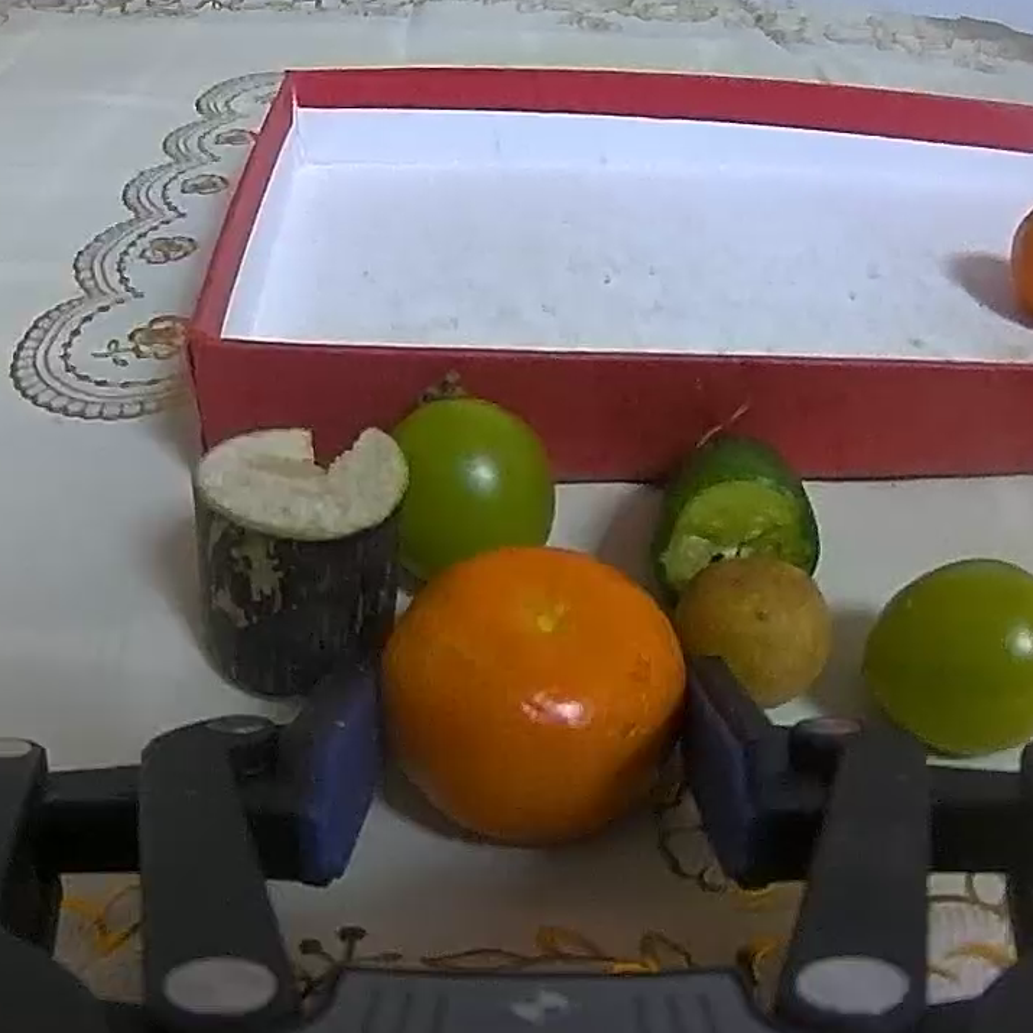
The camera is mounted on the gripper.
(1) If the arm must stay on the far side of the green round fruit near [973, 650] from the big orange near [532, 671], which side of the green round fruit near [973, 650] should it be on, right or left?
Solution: right
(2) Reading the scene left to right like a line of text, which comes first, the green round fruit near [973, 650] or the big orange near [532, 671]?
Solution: the big orange
